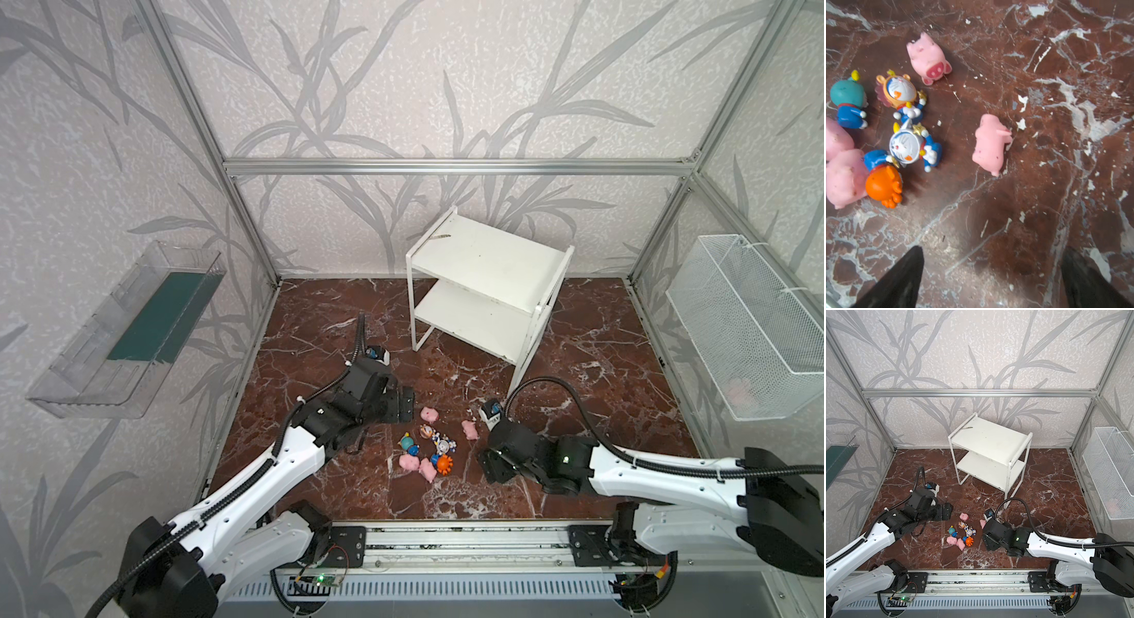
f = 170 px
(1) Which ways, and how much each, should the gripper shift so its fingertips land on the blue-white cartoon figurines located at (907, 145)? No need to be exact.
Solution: left: 7 cm, up: 3 cm and forward: 8 cm
